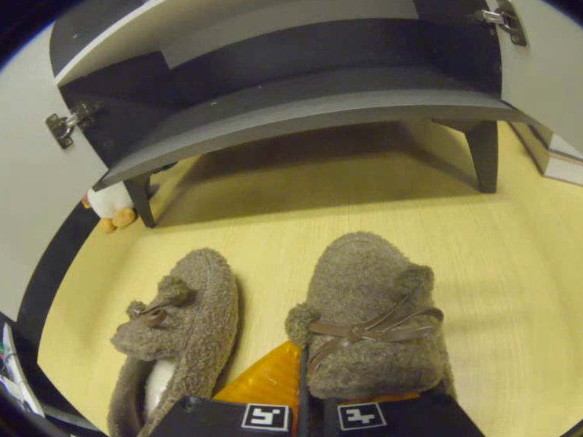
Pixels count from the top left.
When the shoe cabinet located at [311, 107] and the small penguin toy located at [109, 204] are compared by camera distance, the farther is the small penguin toy.
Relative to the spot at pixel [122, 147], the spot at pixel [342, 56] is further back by 0.052 m.
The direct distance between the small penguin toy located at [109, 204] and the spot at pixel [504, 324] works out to 0.576 m.
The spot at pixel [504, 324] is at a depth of 0.125 m.
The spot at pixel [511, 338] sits 0.114 m from the camera.
